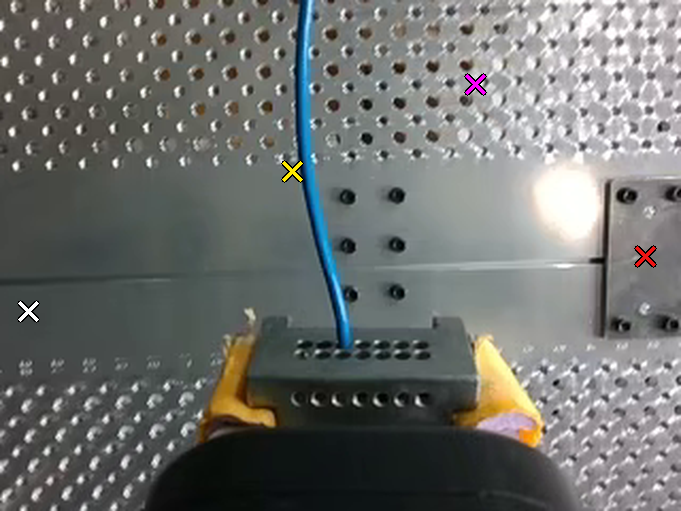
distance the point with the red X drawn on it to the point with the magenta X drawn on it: 15.0 cm.
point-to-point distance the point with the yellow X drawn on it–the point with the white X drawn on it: 18.7 cm.
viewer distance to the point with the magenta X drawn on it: 38.6 cm.
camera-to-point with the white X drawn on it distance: 40.4 cm.
